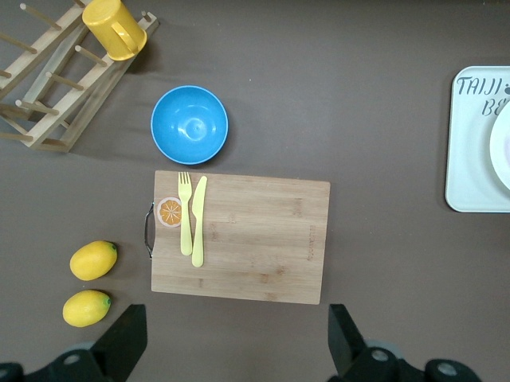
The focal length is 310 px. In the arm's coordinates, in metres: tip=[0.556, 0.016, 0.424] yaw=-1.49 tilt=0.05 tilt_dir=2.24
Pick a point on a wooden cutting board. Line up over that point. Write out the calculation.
Wooden cutting board: pixel (266, 223)
Going straight down, the gripper lands at: (262, 201)
Error right in the picture ≈ 0.008 m
Error up in the picture ≈ -0.042 m
Picture right, in the arm's axes = (cos(yaw), sin(yaw)) = (cos(-1.49), sin(-1.49)) = (0.081, -0.997)
Picture up, in the arm's axes = (-sin(yaw), cos(yaw)) = (0.997, 0.081)
Move = error right * picture right + error up * picture up = 0.008 * (0.081, -0.997) + (-0.042) * (0.997, 0.081) = (-0.041, -0.011) m
Target = tip + move = (0.556, 0.016) + (-0.041, -0.011) = (0.515, 0.005) m
Distance to move = sqrt((-0.041)^2 + (-0.011)^2) = 0.042 m
Lined up already (within 0.02 m)? 0.042 >= 0.02, so no
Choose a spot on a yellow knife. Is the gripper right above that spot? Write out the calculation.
Yellow knife: pixel (197, 207)
Going straight down, the gripper lands at: (262, 201)
Error right in the picture ≈ -0.121 m
Error up in the picture ≈ -0.009 m
Picture right, in the arm's axes = (cos(yaw), sin(yaw)) = (cos(-1.49), sin(-1.49)) = (0.081, -0.997)
Picture up, in the arm's axes = (-sin(yaw), cos(yaw)) = (0.997, 0.081)
Move = error right * picture right + error up * picture up = -0.121 * (0.081, -0.997) + (-0.009) * (0.997, 0.081) = (-0.019, 0.120) m
Target = tip + move = (0.556, 0.016) + (-0.019, 0.120) = (0.537, 0.136) m
Distance to move = sqrt((-0.019)^2 + 0.120^2) = 0.121 m
Lined up (within 0.02 m)? 0.121 >= 0.02, so no
